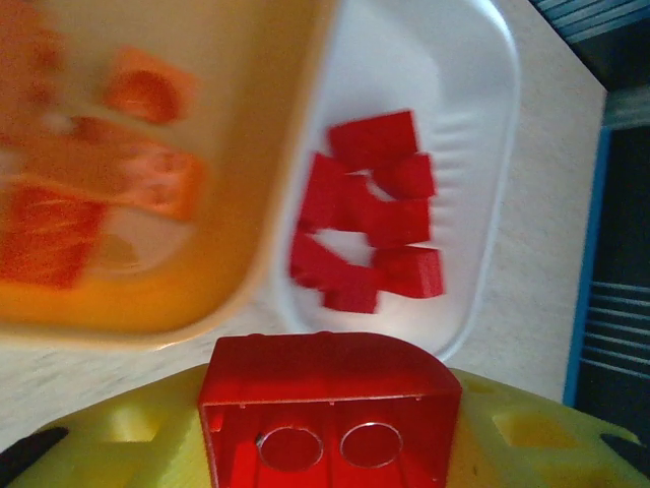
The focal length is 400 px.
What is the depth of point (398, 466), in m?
0.07
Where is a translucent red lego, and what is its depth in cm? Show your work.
Position in the image: (341, 411)
Endpoints: (199, 410), (457, 410)
Apparent size = 457 − 199 = 258 px
Actual size ≈ 4.7 cm
Distance from the camera = focal length × actual size ÷ apparent size = 400 × 4.7 ÷ 258 = 7.3 cm
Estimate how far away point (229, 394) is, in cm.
6.9
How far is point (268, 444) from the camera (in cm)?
7.1
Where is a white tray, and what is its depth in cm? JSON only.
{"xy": [439, 58], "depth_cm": 30.5}
